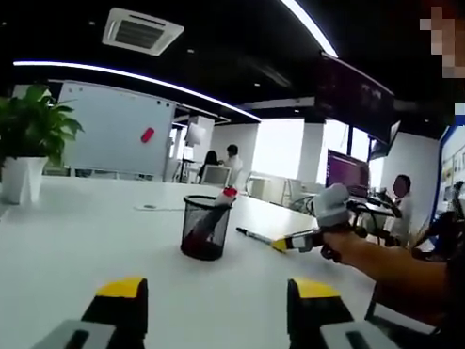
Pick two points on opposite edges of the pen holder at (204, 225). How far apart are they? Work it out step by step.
True size ≈ 7.3 cm
Opposite edges: (184, 226), (226, 229)
Size in the image = √((226 - 184)² + (229 - 226)²) = 42 px
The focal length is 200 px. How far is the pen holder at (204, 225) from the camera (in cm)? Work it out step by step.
Distance = focal length · true size / size in the image = 200 · 7.3 / 42 = 34.8 cm
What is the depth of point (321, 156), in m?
4.143
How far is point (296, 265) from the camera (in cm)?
35.6
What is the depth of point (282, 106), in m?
4.312
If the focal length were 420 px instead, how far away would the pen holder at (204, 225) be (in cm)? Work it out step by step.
Distance = focal length · true size / size in the image = 420 · 7.3 / 42 = 73.0 cm
